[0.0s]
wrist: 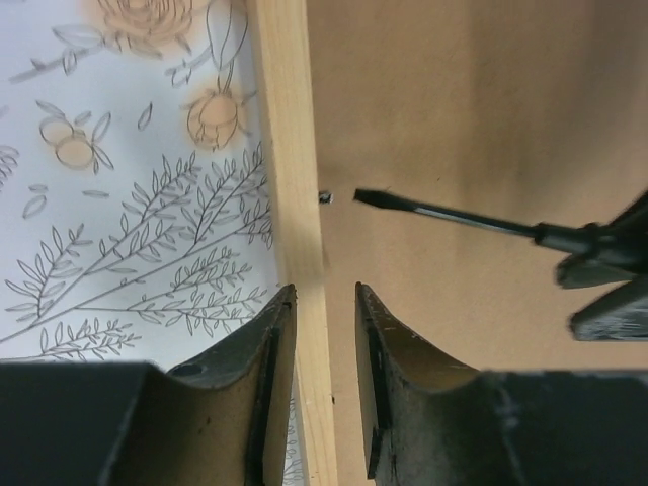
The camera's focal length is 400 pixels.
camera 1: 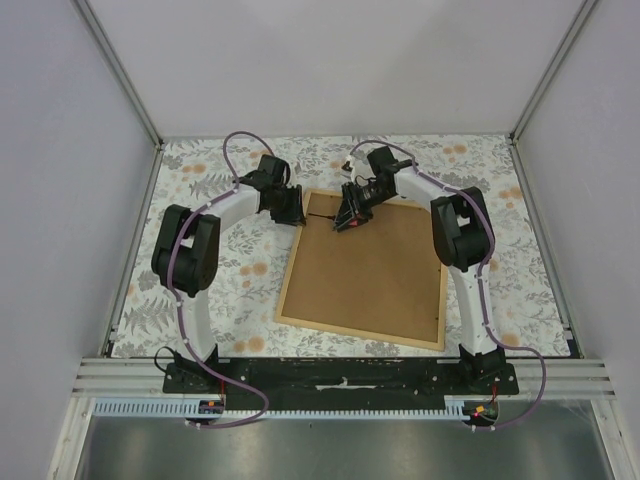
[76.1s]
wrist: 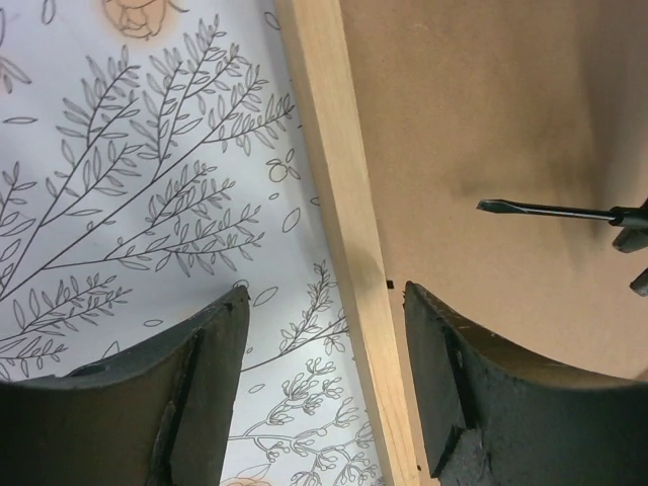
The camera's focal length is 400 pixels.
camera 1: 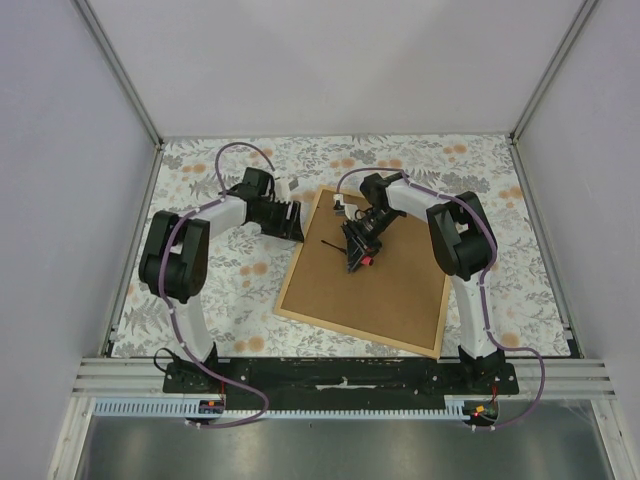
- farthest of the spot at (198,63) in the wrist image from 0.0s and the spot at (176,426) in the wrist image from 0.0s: the spot at (198,63) in the wrist image from 0.0s
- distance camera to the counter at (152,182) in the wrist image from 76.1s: 126 mm
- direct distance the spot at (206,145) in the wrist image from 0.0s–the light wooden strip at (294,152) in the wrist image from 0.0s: 31 mm
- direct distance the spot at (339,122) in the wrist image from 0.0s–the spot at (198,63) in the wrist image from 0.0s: 52 mm
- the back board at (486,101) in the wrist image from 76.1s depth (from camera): 166 mm
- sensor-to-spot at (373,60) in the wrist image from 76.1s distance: 141 mm
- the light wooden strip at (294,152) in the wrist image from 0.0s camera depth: 134 mm
